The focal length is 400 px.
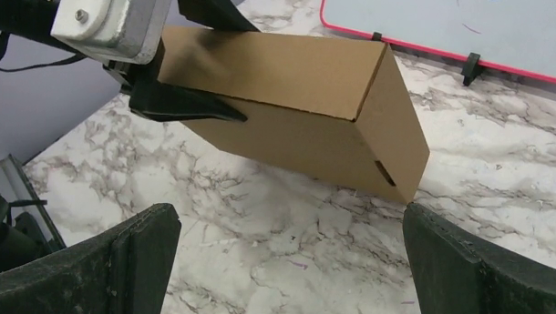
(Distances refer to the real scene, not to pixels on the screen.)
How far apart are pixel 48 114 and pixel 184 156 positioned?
0.350 metres

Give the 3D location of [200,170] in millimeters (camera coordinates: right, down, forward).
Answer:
(-109, 20, 575)

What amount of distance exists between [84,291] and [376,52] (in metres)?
0.217

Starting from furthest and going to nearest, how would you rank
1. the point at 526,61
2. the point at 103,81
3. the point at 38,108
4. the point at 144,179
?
the point at 103,81 → the point at 38,108 → the point at 144,179 → the point at 526,61

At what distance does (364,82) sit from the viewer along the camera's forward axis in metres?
0.247

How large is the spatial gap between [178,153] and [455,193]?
399 mm

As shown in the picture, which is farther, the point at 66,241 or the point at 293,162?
the point at 66,241

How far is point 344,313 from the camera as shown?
14.94 inches

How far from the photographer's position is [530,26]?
449 millimetres

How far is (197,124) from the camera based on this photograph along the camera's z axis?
413mm

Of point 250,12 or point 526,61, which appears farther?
point 250,12

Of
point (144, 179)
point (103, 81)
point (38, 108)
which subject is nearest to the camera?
point (144, 179)

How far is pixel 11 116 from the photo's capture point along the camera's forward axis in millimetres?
738

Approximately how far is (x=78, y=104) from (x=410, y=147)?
693mm

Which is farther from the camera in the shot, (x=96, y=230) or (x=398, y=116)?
(x=96, y=230)

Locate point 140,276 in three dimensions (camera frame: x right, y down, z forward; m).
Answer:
(-0.039, 0.035, 0.116)

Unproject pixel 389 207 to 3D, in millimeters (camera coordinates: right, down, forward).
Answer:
(126, 57, 436)

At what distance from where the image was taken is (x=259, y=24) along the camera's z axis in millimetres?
789

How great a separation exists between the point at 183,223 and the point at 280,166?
0.159m

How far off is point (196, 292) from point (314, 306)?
0.140 m

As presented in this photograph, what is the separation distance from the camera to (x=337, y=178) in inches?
15.99

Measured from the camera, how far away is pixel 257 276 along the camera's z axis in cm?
43.7

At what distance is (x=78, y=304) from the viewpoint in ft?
0.282
